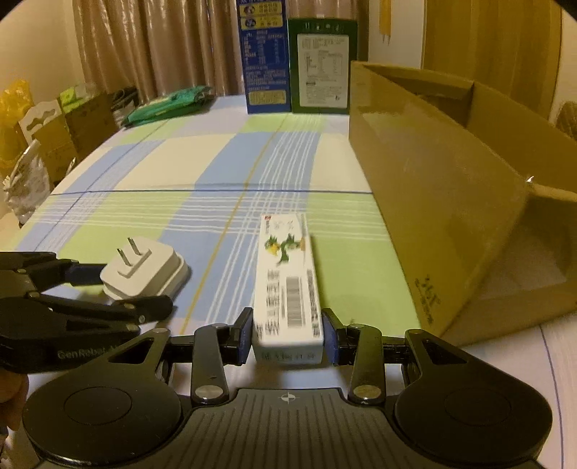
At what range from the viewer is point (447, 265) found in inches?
4.97

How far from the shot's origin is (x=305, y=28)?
0.345m

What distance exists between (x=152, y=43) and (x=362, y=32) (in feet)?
3.623

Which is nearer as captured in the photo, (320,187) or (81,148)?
(320,187)

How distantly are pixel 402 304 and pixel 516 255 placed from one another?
106 mm

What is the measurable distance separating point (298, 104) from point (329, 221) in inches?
12.64

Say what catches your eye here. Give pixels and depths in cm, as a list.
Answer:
- long white carton (287, 281): 14.7 cm

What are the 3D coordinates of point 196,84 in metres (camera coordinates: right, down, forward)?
(-0.482, -0.878, 1.197)

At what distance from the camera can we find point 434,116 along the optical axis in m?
0.119

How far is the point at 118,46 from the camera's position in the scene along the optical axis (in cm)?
101.5

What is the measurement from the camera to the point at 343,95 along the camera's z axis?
43.0 centimetres

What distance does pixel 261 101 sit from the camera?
46.2 cm

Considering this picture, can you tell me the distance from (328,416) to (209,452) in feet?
0.085

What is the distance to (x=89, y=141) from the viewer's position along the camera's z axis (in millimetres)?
877

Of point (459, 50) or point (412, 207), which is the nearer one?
point (412, 207)

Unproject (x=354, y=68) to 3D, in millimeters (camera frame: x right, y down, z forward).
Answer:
(81, -214, 264)

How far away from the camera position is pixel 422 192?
0.498 ft

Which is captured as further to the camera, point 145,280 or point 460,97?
point 460,97
